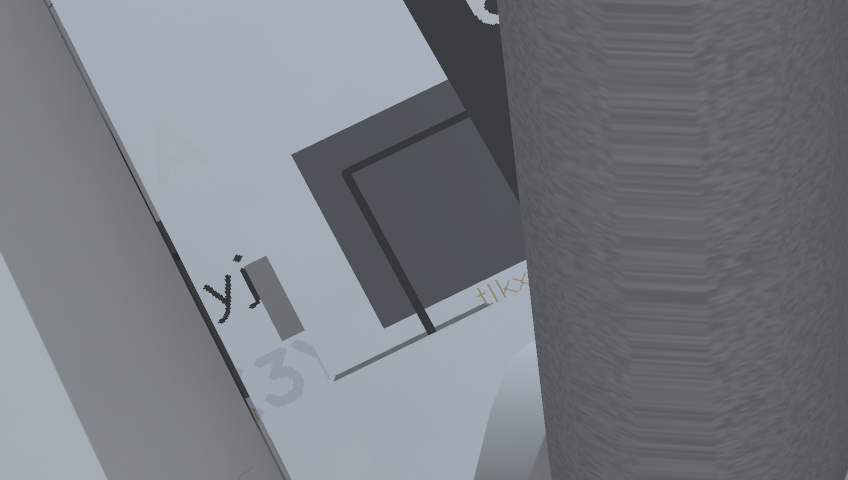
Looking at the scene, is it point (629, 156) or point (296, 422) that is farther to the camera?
point (296, 422)

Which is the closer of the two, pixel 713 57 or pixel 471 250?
pixel 713 57

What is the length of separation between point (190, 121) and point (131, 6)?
34mm

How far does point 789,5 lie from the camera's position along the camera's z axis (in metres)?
0.382

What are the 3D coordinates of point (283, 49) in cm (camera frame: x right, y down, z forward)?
(-3.1, -4.2, 75.5)

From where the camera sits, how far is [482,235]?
2.379 feet

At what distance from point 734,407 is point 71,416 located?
1.080 feet

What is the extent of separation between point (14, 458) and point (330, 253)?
8.1 centimetres

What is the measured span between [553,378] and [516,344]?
268 millimetres

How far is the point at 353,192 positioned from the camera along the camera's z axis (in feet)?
2.411

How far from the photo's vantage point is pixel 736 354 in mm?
423

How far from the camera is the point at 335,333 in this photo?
2.358 ft

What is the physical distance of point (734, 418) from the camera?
1.419 ft

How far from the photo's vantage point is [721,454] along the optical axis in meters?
0.437

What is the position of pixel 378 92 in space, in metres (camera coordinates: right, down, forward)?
(-0.010, -0.032, 0.746)

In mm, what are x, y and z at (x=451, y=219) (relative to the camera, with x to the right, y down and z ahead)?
(6, -4, 728)

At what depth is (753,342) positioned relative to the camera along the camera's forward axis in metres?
0.422

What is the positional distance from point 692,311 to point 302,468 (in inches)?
11.71

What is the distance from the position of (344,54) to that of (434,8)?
2.2 cm

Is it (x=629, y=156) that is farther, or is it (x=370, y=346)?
(x=370, y=346)

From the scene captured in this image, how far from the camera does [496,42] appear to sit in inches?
29.44
